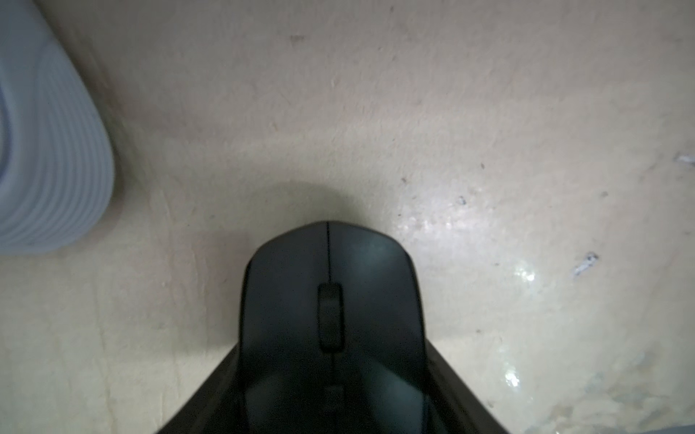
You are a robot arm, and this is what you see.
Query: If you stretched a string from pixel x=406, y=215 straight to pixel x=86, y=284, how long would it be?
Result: Close to 0.123 m.
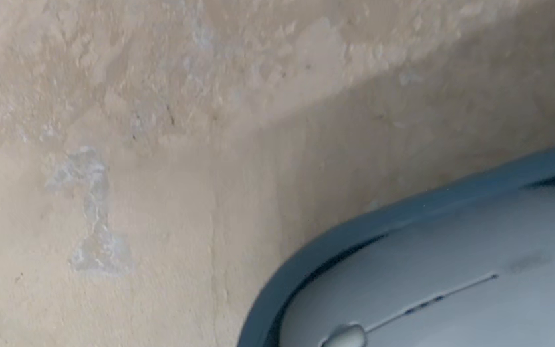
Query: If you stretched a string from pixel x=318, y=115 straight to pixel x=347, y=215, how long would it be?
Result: Close to 0.038 m.
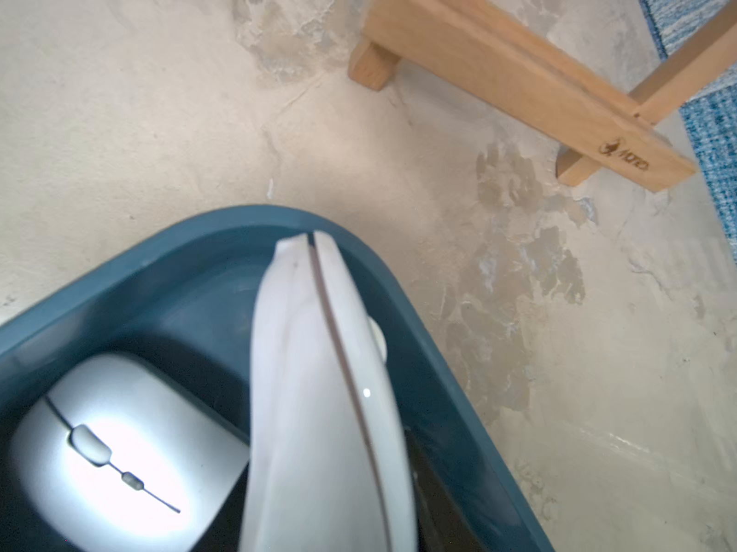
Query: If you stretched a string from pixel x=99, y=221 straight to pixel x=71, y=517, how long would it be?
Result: Close to 0.101 m.
